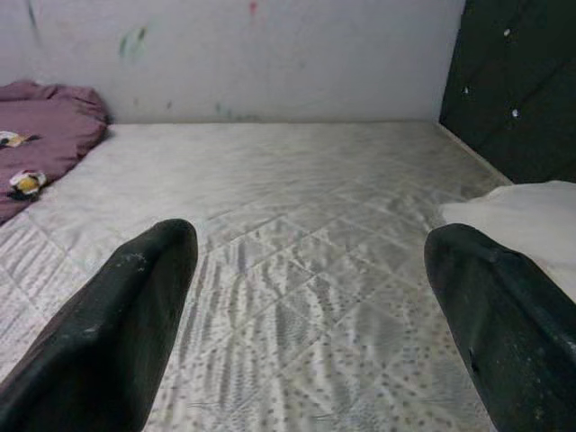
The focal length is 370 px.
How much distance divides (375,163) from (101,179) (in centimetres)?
74.5

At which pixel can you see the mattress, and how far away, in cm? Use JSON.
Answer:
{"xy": [297, 190], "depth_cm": 91.4}

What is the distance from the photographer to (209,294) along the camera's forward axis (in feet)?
2.005

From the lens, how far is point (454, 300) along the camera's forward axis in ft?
0.290

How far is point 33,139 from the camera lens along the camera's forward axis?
1094 millimetres

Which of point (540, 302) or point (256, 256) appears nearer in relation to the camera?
point (540, 302)

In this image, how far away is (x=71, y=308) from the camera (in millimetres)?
63

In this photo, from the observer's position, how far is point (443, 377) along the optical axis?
0.488 metres

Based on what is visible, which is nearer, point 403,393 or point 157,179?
point 403,393

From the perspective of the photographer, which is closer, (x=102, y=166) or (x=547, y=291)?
(x=547, y=291)

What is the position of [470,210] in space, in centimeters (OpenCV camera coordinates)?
(32.6, -1.0, 66.2)

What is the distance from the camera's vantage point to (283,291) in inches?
24.40

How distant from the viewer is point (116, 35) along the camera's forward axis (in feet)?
3.932

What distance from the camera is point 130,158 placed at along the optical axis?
1.065m

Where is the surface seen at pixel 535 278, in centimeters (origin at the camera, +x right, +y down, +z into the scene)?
(4.7, 1.2, 6.9)

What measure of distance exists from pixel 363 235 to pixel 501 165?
517 mm

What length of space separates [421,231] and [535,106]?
437 millimetres

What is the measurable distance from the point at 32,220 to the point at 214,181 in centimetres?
40.9
